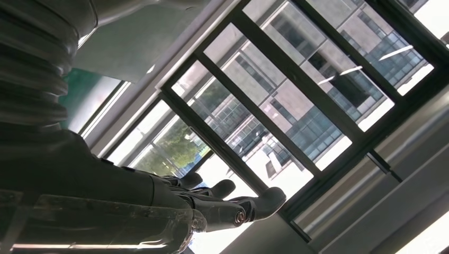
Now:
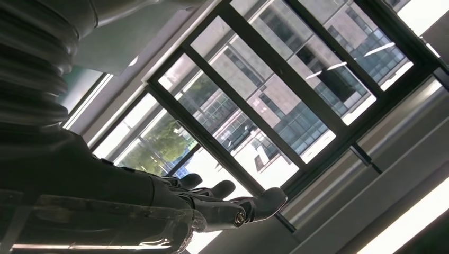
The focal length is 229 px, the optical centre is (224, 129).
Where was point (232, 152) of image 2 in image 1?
[244, 158]
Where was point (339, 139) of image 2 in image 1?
[356, 145]
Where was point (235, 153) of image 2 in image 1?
[246, 159]
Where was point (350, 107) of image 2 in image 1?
[364, 112]
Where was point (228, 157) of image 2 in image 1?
[240, 163]
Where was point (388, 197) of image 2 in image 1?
[409, 206]
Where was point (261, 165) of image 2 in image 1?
[273, 171]
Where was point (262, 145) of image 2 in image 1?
[274, 151]
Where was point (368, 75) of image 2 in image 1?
[384, 78]
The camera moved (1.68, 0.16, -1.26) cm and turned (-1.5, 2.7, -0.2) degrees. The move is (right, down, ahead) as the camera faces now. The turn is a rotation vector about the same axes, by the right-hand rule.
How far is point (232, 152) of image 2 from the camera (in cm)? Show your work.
In image 1: (244, 158)
Lens distortion: small
Corrected for the turn = (244, 158) rotated by (1.5, -2.7, 0.2) degrees = (233, 152)
Parallax in x = 233 − 232 = 1 px, too small to triangulate
Depth ≈ 309.9 cm
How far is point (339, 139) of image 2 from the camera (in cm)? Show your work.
In image 1: (356, 145)
Lens distortion: small
Corrected for the turn = (356, 145) rotated by (1.5, -2.7, 0.2) degrees = (342, 139)
Parallax in x = 342 − 339 = 3 px, too small to triangulate
Depth ≈ 282.1 cm
